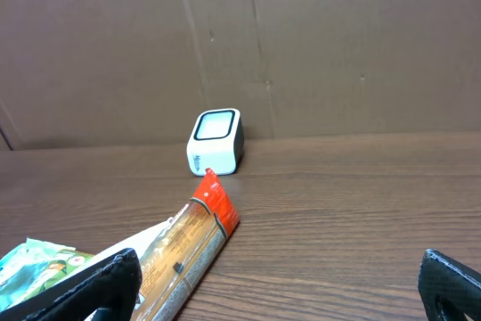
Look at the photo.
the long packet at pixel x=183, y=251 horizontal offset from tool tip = 101 millimeters left.
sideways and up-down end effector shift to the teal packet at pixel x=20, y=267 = 301 millimeters left, then 181 millimeters down.
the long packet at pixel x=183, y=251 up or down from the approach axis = Down.
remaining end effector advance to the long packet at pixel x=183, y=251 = 163 millimeters.
